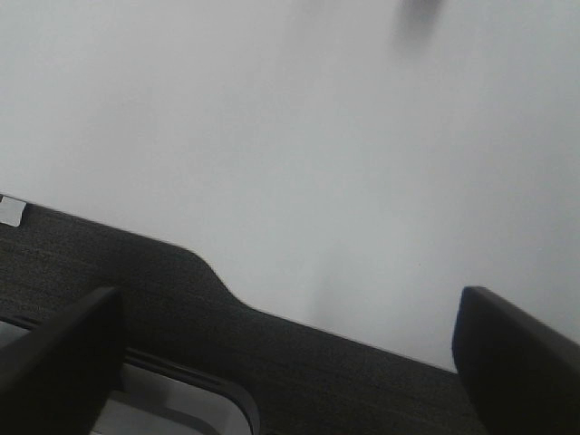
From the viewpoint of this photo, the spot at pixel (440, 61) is 34 cm away.
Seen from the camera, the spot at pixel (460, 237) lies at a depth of 31 cm.
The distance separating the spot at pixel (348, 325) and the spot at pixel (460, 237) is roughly 10 cm.
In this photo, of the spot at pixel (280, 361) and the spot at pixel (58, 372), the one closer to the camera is the spot at pixel (58, 372).
